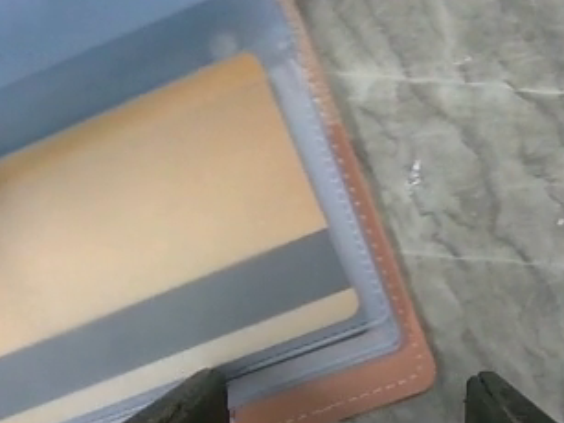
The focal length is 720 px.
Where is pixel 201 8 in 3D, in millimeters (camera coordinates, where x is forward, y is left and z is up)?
(139, 14, 37)

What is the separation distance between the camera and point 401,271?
0.485ft

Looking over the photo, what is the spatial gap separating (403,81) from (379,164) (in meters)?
0.02

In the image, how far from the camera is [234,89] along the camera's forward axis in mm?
140

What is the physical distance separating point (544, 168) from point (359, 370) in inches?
2.20

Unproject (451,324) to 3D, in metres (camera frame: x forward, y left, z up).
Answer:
(0.148, -0.036, -0.024)

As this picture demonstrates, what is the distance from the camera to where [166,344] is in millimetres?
149

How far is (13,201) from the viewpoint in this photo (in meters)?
0.15

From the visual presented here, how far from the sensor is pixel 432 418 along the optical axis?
0.15m

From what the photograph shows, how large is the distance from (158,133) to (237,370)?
49 mm

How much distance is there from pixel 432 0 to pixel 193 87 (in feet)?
0.16

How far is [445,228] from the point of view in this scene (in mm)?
145

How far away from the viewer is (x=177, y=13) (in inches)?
5.51

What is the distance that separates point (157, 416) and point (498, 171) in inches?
3.11

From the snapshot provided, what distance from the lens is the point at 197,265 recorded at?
0.14 meters

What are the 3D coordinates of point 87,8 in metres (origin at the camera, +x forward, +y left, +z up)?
(0.143, 0.035, 0.037)

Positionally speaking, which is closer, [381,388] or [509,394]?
[509,394]

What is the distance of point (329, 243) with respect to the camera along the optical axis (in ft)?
0.47

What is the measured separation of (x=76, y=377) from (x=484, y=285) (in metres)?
0.09

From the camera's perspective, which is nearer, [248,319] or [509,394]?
[509,394]
